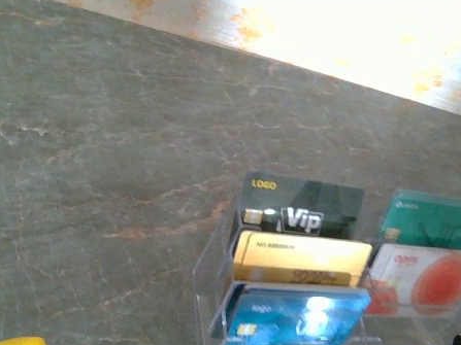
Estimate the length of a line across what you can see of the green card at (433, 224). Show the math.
Real span ≈ 3.7 cm
Edges: (430, 247), (438, 197)
Span in pixels = √((438 - 430)² + (247 - 197)²) = 51 px
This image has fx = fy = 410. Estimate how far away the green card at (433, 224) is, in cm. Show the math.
Depth = focal length · real span / span in pixels = 410 · 3.7 / 51 = 29.7 cm
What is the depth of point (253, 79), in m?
0.510
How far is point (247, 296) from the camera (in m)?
0.228
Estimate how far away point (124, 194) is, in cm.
33.2
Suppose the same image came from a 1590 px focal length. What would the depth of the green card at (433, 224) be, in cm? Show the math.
Depth = focal length · real span / span in pixels = 1590 · 3.7 / 51 = 115.4 cm
